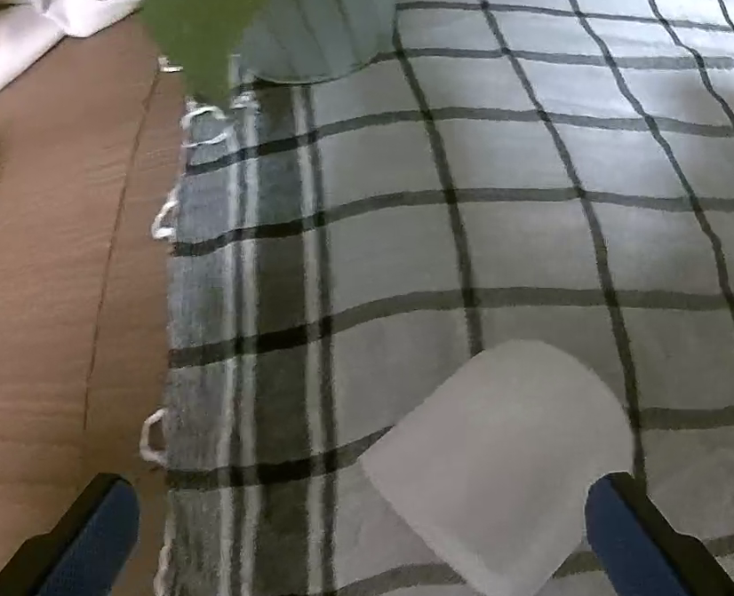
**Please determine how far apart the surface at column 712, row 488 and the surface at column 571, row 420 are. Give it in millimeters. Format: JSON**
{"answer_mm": 95}

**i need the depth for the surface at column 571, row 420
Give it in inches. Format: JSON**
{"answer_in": 5.5}

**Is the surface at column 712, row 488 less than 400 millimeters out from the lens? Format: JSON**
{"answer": true}

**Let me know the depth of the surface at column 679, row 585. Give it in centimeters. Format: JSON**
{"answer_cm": 6.7}

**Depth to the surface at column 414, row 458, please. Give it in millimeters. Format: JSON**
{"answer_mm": 140}

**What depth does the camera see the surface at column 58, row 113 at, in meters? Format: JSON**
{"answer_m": 0.335}

